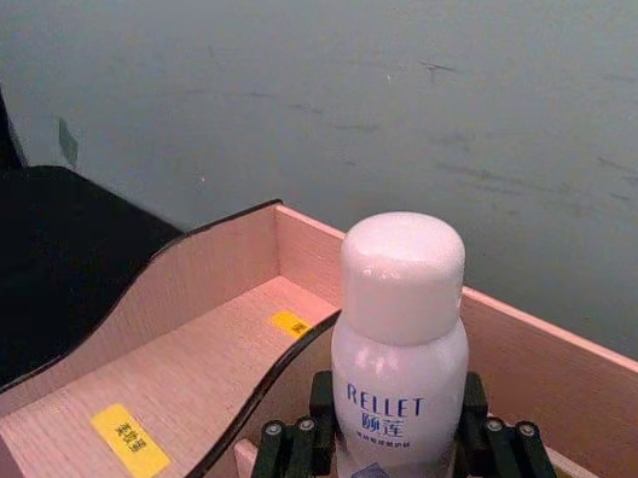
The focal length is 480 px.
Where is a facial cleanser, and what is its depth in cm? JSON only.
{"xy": [400, 310], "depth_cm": 11.3}
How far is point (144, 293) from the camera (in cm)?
26.0
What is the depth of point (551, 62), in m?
0.245
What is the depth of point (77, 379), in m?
0.245
